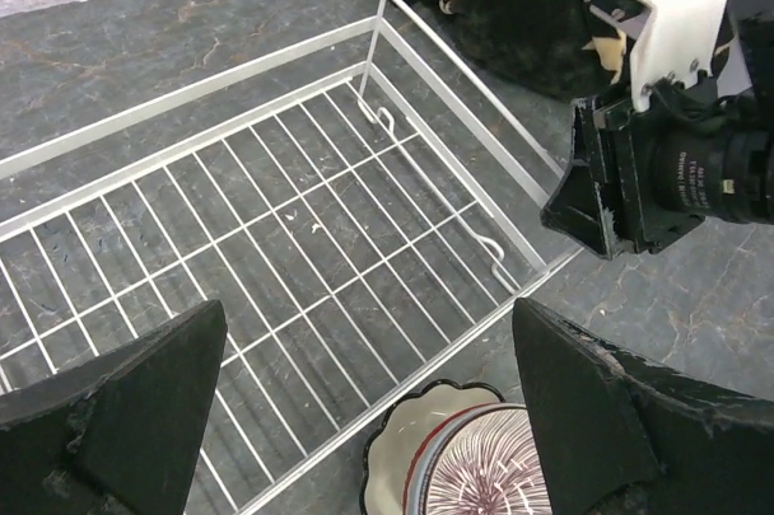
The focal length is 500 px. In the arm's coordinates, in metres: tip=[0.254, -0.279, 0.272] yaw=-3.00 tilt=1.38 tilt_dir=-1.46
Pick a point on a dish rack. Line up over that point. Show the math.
Dish rack: at (371, 209)
Spot straight below the gripper: (312, 434)
Gap right in the picture: about 0.045 m
Gap up in the picture: about 0.201 m
Picture right, in the arm's axes = (cos(yaw), sin(yaw)) = (cos(-3.00), sin(-3.00)) = (-0.990, -0.141)
Picture up, in the arm's axes = (-sin(yaw), cos(yaw)) = (0.141, -0.990)
Move = gap right * picture right + gap up * picture up = 0.045 * (-0.990, -0.141) + 0.201 * (0.141, -0.990) = (-0.016, -0.205) m
Goal = tip + move = (0.254, -0.279) + (-0.016, -0.205) = (0.238, -0.484) m
Length of the move = sqrt((-0.016)^2 + (-0.205)^2) = 0.206 m
Lined up before moving (within 0.02 m)? 0.206 >= 0.02, so no
